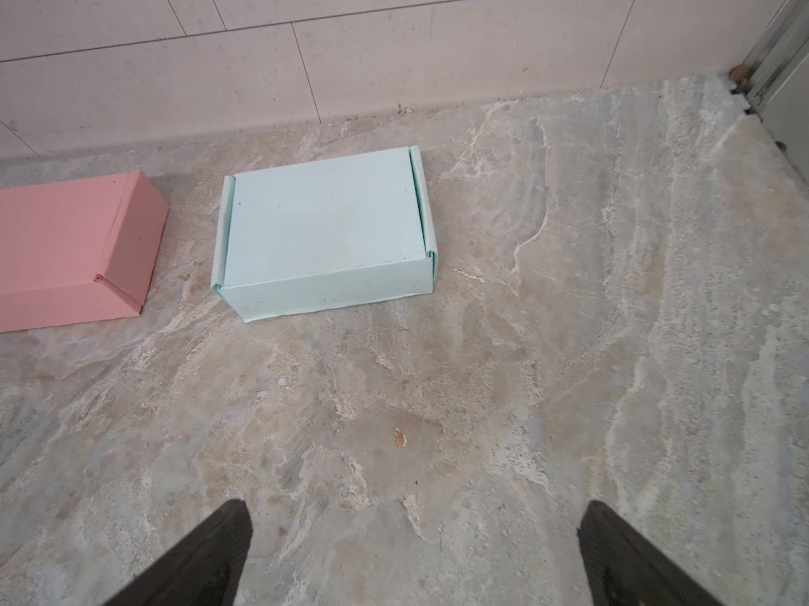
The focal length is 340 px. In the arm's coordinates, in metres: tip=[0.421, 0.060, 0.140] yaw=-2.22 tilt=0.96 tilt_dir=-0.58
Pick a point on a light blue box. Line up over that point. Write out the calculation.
Light blue box: at (325, 230)
Where the gripper would land: (422, 522)
Gap right in the image ≈ -0.066 m
Gap up in the image ≈ 0.177 m
Image right, in the arm's axes = (cos(yaw), sin(yaw)) = (cos(-2.22), sin(-2.22)) = (-0.605, -0.797)
Image up, in the arm's axes = (-sin(yaw), cos(yaw)) = (0.797, -0.605)
Move = gap right × image right + gap up × image up = -0.066 × (-0.605, -0.797) + 0.177 × (0.797, -0.605) = (0.181, -0.054) m
New position = tip + move = (0.421, 0.060) + (0.181, -0.054) = (0.602, 0.006) m
Length of the move = √(0.181² + (-0.054)²) = 0.189 m
Lined up to begin with (within 0.02 m)? 0.189 ≥ 0.02, so no
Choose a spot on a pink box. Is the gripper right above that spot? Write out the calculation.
Pink box: at (44, 255)
Where the gripper would land: (422, 522)
Gap right in the image ≈ -0.278 m
Gap up in the image ≈ 0.168 m
Image right, in the arm's axes = (cos(yaw), sin(yaw)) = (cos(-2.22), sin(-2.22)) = (-0.605, -0.797)
Image up, in the arm's axes = (-sin(yaw), cos(yaw)) = (0.797, -0.605)
Move = gap right × image right + gap up × image up = -0.278 × (-0.605, -0.797) + 0.168 × (0.797, -0.605) = (0.302, 0.120) m
New position = tip + move = (0.421, 0.060) + (0.302, 0.120) = (0.723, 0.180) m
Length of the move = √(0.302² + 0.120²) = 0.325 m
Lined up (within 0.02 m)? 0.325 ≥ 0.02, so no
